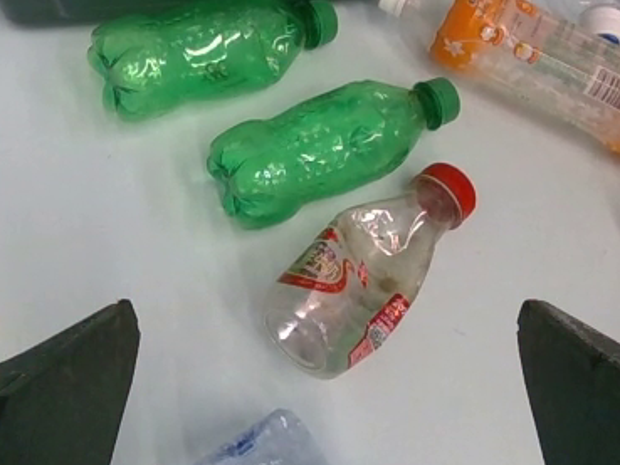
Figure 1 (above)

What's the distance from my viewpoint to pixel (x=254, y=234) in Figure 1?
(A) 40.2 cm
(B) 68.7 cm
A
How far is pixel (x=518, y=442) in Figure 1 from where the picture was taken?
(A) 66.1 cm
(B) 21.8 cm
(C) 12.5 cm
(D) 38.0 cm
D
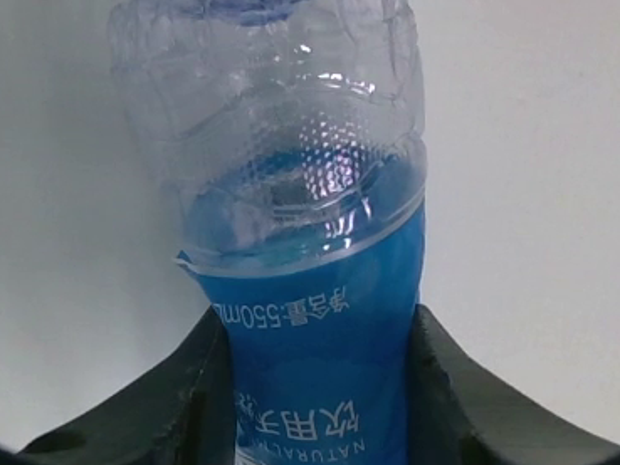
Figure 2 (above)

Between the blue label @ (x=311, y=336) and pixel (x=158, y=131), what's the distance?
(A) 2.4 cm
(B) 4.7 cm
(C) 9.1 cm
B
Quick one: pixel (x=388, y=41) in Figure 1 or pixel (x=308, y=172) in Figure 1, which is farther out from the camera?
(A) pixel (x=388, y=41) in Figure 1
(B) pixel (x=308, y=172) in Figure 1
A
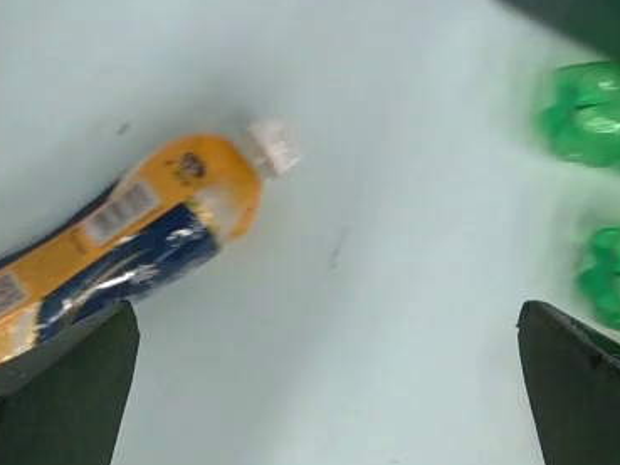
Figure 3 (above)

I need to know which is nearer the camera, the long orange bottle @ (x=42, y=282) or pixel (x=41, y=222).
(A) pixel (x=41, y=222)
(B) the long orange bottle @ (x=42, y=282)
B
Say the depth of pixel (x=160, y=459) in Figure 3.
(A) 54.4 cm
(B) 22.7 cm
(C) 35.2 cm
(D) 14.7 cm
C
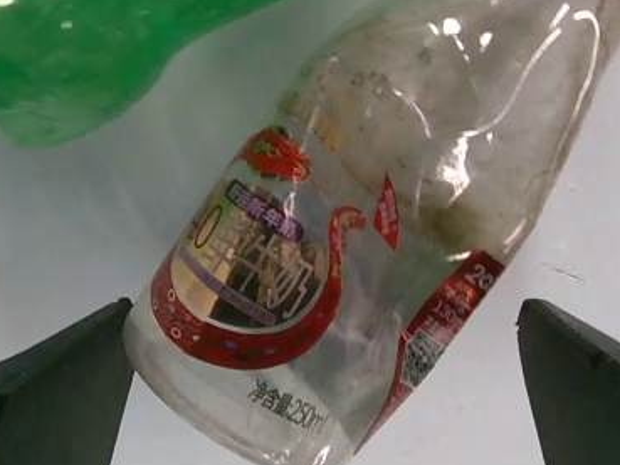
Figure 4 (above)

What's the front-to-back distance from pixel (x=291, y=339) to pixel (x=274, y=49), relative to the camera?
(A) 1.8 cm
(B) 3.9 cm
B
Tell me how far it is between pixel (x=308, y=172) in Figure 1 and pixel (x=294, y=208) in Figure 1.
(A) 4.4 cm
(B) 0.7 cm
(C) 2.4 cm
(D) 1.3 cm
C
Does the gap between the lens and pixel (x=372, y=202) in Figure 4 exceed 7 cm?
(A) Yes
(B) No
A
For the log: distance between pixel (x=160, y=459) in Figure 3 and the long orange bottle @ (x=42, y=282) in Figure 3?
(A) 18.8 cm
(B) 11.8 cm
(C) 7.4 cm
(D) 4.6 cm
B
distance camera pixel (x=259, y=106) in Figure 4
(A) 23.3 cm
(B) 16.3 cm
B
